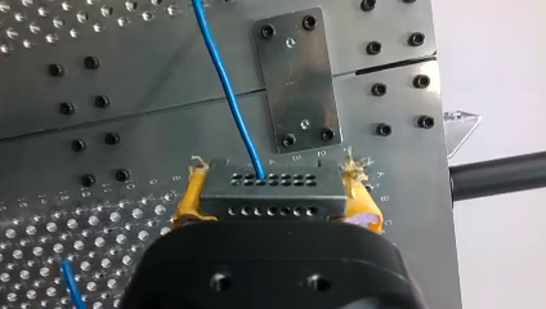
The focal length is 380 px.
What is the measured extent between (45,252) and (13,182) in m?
0.068

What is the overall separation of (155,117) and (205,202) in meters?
0.218

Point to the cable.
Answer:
[229, 97]

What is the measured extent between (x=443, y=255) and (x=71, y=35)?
1.123 feet

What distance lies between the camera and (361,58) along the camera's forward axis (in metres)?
0.287

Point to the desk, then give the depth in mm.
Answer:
(129, 129), 314 mm

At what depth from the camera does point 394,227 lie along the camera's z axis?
1.020ft

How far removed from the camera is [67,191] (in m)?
0.330

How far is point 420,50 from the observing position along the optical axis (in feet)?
0.925

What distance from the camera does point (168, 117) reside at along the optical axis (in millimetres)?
309

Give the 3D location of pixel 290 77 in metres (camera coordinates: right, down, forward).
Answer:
(0.014, -0.061, 0.289)

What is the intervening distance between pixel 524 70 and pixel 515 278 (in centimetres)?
18.5

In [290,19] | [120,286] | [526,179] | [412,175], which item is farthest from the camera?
[120,286]

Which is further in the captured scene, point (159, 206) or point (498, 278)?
point (498, 278)

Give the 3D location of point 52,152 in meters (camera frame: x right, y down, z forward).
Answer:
(-0.184, -0.005, 0.324)

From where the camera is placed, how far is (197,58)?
29.7 cm

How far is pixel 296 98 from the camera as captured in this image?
0.959 feet

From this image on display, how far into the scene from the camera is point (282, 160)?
30.8 cm

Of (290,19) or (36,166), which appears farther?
(36,166)
